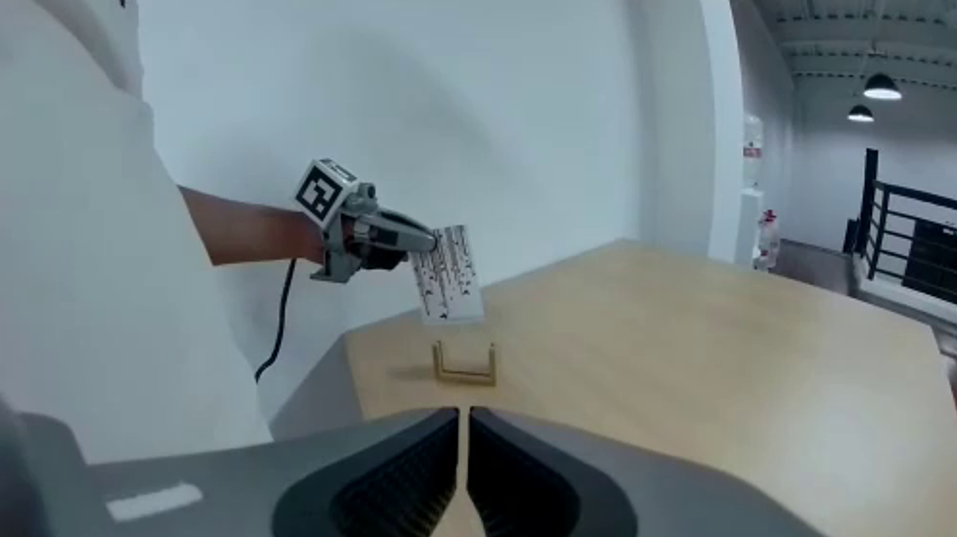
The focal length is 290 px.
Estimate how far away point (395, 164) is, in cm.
59.1
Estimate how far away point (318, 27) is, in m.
0.445
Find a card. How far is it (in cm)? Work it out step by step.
Pixel: (449, 289)
Edge pixels: (436, 229), (456, 321)
Size in pixels = √((456 - 436)² + (321 - 229)²) = 94 px
Real size ≈ 13.3 cm
Distance = focal length · real size / size in pixels = 290 · 13.3 / 94 = 41.0 cm
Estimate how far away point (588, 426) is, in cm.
33.2
